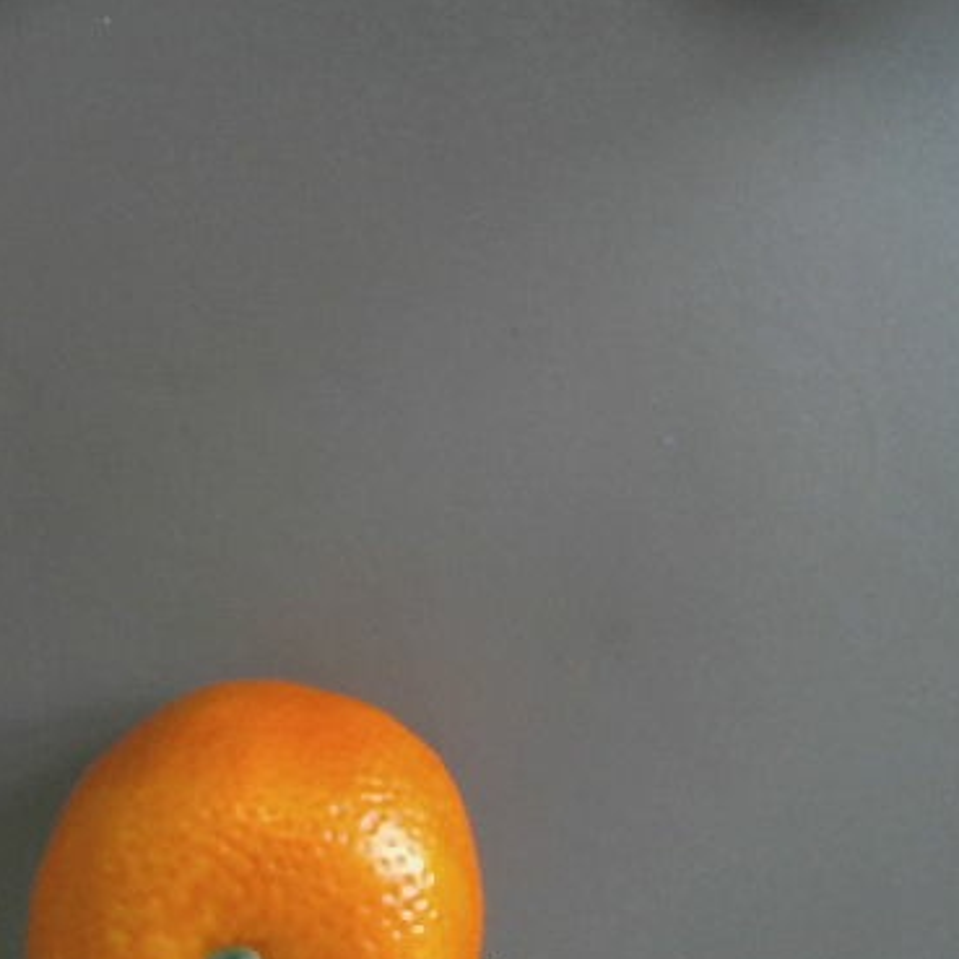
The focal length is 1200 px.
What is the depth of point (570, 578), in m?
0.228
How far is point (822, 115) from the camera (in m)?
0.233
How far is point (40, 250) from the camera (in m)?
0.226
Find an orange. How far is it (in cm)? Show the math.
Pixel: (261, 864)
Opposite edges: (45, 857), (476, 857)
Size in the image = 476 − 45 = 431 px
Physical size ≈ 6.7 cm
Depth = focal length × physical size / size in the image = 1200 × 6.7 / 431 = 18.7 cm
